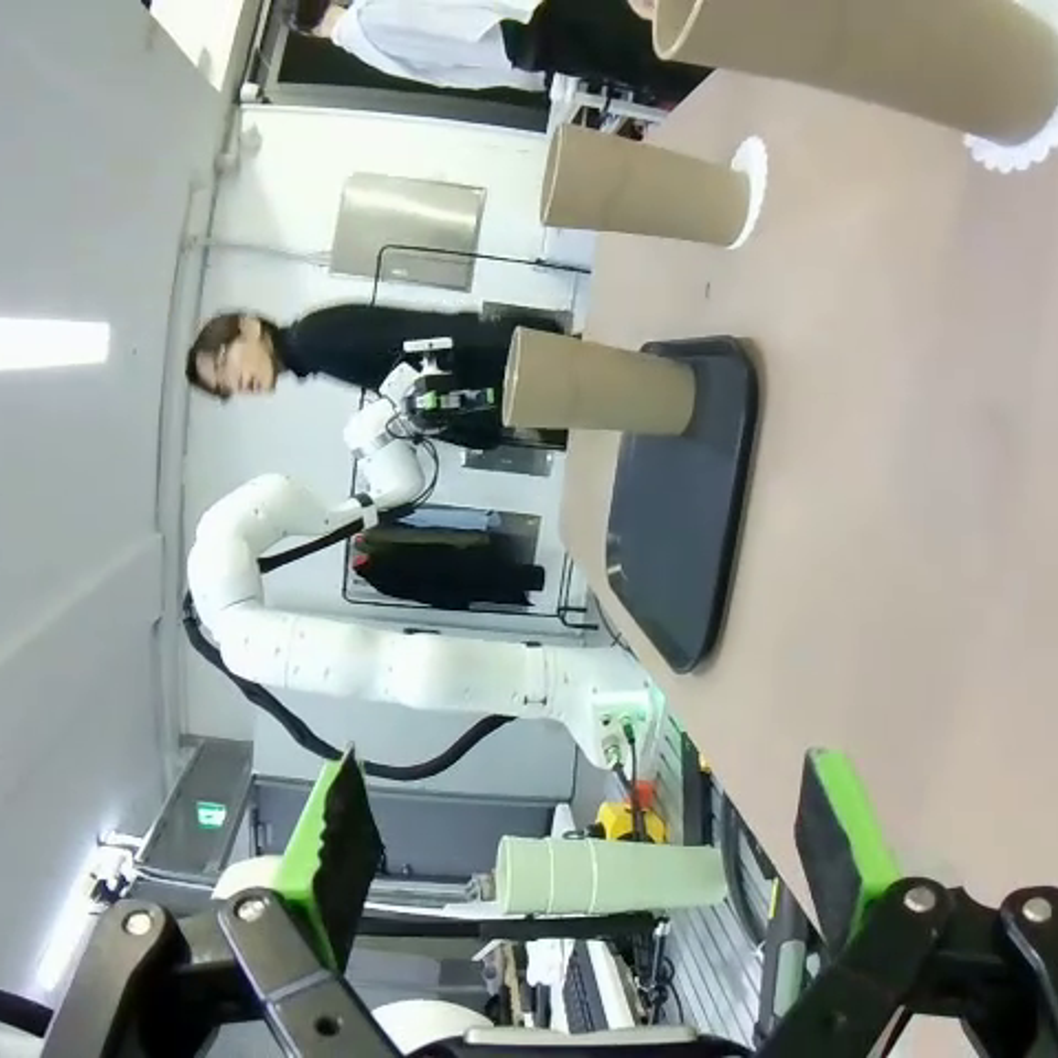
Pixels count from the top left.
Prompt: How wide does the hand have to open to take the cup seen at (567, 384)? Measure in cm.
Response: approx. 7.1 cm

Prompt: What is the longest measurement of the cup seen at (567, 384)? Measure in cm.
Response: approx. 16.1 cm

